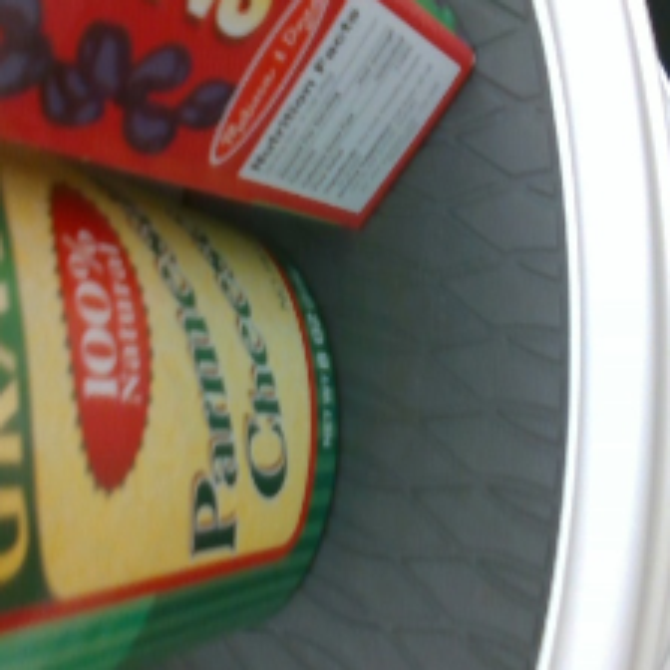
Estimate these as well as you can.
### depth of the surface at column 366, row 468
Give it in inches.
6.2

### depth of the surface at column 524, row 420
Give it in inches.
5.5

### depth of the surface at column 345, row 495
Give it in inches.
6.3

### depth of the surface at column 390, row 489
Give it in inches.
6.1

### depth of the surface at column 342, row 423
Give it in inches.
6.4

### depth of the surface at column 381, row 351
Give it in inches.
6.2

